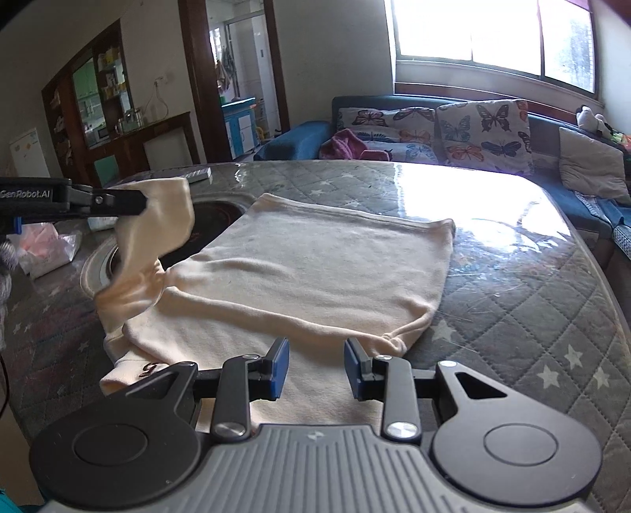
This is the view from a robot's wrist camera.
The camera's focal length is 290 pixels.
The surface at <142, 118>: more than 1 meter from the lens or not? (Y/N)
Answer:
Y
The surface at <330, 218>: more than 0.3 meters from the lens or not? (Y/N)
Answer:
Y
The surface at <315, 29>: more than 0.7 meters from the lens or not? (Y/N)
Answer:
Y
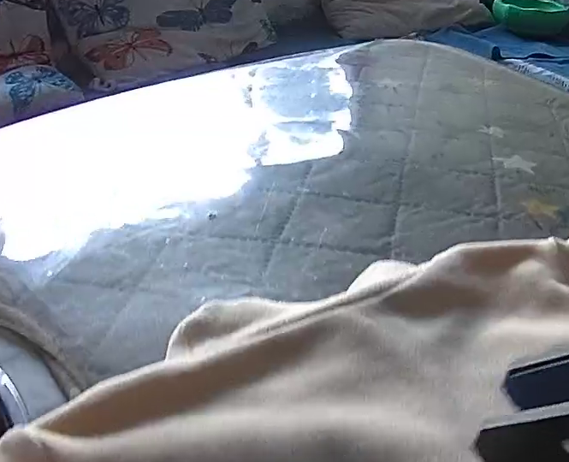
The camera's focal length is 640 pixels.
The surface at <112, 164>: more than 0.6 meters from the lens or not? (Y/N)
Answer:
N
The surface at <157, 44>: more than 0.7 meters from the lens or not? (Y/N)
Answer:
Y
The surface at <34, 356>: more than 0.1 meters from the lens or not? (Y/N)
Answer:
Y
